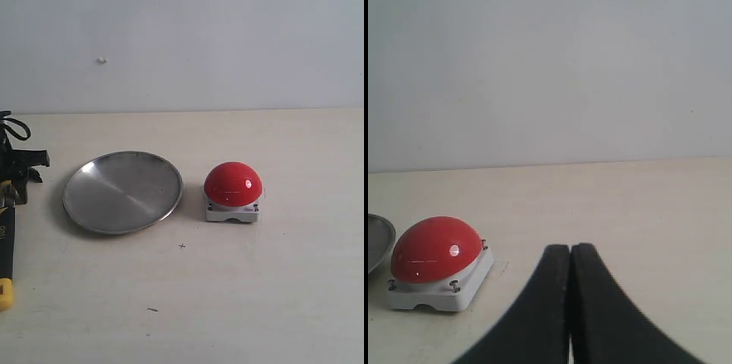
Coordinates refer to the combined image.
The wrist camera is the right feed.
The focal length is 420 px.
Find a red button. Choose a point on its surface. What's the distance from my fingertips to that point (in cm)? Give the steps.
Where the fingertips would meet: at (571, 276), depth: about 12.0 cm
Red button: at (436, 248), depth: about 41.3 cm
Ahead = object depth - fingertip depth = 41.3 - 12.0 = 29.3 cm
Right of the fingertips: about -12.7 cm
Down from the fingertips: about 5.5 cm
Straight-line distance = sqrt(ahead^2 + right^2 + down^2) = sqrt(29.3^2 + (-12.7)^2 + 5.5^2) = 32.4 cm
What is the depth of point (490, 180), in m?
0.68
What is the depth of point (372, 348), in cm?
38.5
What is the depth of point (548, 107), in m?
0.67
